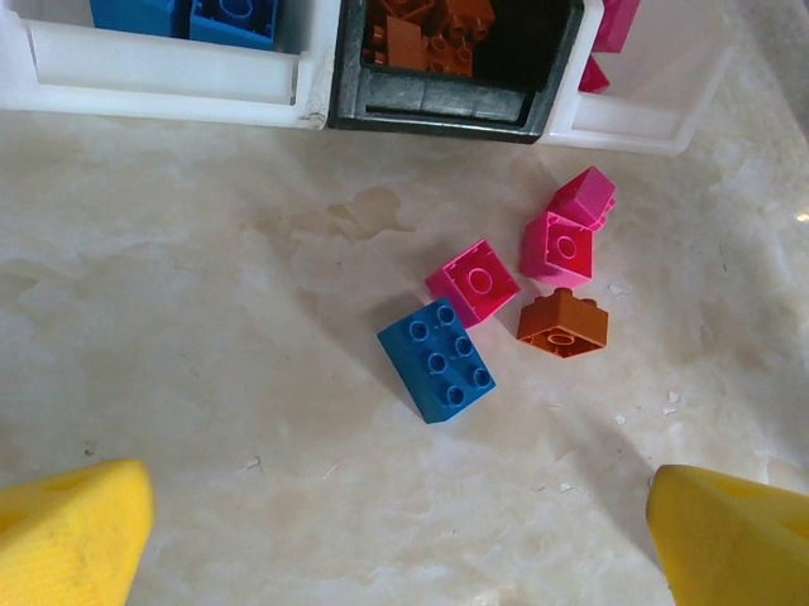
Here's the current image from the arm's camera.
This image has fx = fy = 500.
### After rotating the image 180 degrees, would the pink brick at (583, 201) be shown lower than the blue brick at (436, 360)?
Yes

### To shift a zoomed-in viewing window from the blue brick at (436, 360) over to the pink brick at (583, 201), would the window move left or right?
Right

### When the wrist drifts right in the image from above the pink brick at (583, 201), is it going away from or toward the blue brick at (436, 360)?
Away from

